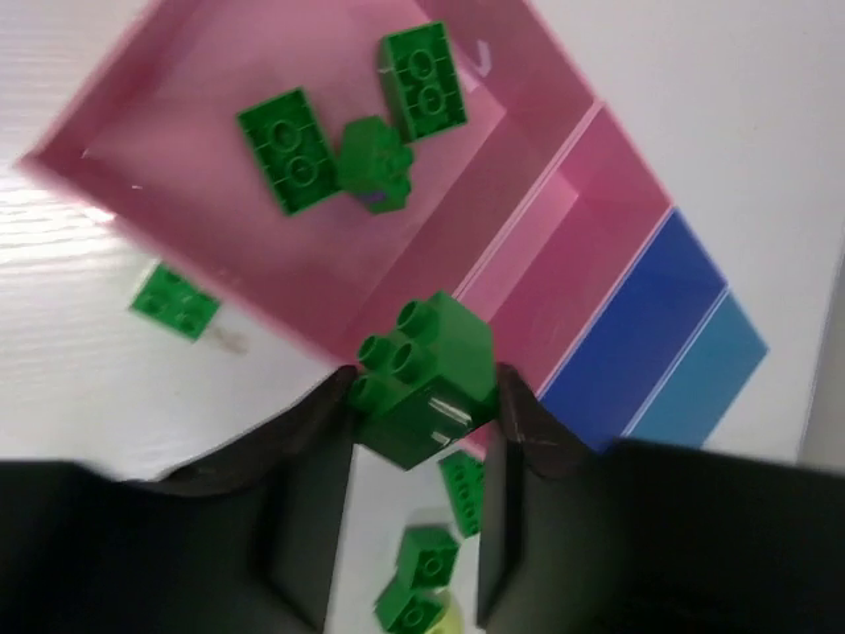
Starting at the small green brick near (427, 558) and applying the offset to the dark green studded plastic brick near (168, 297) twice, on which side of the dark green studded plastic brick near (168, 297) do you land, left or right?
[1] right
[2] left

2

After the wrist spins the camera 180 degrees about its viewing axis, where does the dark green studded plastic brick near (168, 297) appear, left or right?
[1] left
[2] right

2

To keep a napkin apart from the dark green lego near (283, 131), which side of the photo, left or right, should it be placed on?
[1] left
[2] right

2

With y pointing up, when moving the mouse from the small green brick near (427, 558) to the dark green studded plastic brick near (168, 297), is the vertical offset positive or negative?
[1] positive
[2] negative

1

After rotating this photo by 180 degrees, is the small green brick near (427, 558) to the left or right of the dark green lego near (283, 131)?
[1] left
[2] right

1

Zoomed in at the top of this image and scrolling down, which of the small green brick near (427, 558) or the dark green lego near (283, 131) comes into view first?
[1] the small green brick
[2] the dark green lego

2

